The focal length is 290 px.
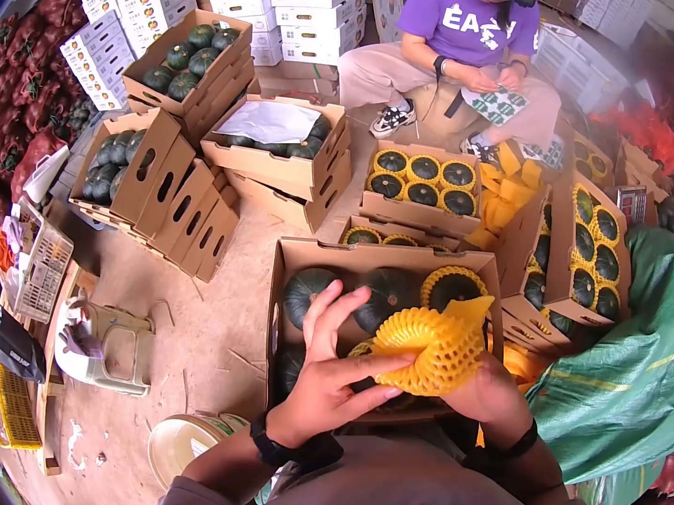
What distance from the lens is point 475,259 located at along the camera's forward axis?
42.5cm

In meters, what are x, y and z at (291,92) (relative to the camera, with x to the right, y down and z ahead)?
(-0.234, -0.756, 1.208)

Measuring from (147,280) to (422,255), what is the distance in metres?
0.945

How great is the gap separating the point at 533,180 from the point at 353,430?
3.217 feet

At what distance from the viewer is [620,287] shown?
1.435 ft

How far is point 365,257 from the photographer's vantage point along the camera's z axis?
1.392ft

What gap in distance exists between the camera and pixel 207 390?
0.734m

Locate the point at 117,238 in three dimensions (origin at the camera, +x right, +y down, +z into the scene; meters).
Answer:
(-0.880, -0.048, 0.900)

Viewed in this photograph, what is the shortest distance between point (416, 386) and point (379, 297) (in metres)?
0.209

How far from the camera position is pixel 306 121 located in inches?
28.50

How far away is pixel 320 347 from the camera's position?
0.241 m

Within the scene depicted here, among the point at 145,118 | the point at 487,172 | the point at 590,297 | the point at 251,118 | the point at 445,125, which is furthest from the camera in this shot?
the point at 445,125

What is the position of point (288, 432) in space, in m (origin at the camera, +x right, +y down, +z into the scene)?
(-0.052, 0.174, 0.238)

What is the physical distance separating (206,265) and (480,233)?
879 mm

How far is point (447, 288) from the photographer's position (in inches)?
17.04

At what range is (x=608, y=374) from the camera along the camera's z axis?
34.6 centimetres

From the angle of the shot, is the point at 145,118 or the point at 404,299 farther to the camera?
the point at 145,118

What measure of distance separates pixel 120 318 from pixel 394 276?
0.822 metres

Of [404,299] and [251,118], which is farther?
[251,118]

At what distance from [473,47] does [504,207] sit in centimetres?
52.2

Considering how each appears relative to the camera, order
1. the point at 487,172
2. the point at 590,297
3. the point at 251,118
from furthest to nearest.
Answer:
the point at 487,172 > the point at 251,118 > the point at 590,297

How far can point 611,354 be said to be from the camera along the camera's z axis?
1.144 feet
